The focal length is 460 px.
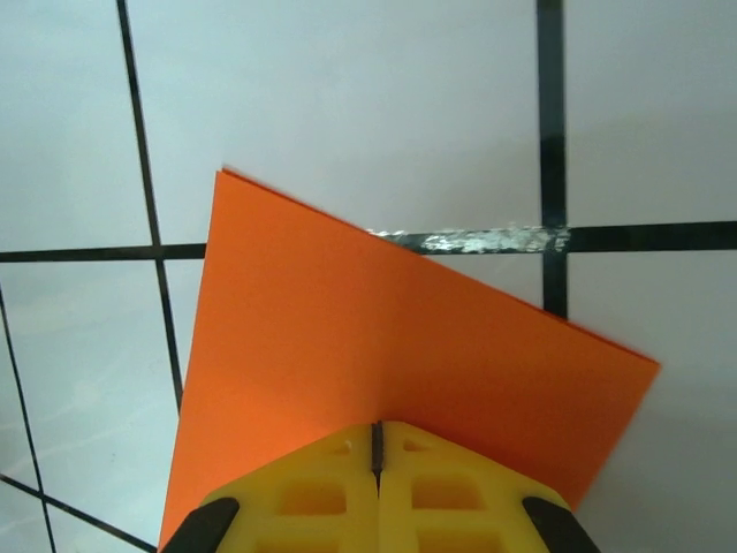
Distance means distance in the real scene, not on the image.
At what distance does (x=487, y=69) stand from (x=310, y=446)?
0.070 metres

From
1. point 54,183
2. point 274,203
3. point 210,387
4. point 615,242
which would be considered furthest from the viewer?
point 54,183

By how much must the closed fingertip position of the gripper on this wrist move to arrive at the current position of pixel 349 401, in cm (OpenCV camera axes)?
(-0.6, -0.8, 0.5)

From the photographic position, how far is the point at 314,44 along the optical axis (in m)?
0.088

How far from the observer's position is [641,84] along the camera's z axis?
6.4 cm

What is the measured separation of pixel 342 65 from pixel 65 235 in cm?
11.2

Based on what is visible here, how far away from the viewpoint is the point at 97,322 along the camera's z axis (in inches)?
5.64

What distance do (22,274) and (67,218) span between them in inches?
1.59

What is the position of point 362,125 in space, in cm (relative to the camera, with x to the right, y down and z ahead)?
(-0.1, -3.0, 8.6)

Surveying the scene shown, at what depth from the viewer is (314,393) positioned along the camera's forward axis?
103mm

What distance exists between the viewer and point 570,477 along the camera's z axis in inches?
3.10

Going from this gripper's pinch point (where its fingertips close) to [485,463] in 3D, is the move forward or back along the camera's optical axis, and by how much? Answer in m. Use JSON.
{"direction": "back", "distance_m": 0.021}

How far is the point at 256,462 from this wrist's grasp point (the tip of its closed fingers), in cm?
4.1

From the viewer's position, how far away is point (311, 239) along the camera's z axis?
9.6 cm

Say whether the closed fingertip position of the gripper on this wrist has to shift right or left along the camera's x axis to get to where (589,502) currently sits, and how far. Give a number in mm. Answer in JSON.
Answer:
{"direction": "right", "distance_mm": 36}

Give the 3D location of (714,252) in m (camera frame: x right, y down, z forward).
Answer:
(0.049, -0.004, 0.063)

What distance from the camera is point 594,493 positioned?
7.7 centimetres

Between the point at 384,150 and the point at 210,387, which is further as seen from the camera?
the point at 210,387

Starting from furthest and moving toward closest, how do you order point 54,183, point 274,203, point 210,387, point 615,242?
point 54,183, point 210,387, point 274,203, point 615,242

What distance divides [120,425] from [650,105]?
164 millimetres

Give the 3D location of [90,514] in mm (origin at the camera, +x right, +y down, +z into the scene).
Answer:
(-105, 88, 170)

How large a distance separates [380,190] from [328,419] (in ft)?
0.171

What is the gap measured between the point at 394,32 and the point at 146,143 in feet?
0.237

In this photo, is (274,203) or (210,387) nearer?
(274,203)

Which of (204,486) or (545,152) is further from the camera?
(204,486)

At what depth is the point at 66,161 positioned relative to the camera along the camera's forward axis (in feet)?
0.446

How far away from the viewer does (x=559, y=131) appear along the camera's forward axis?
7.0 centimetres
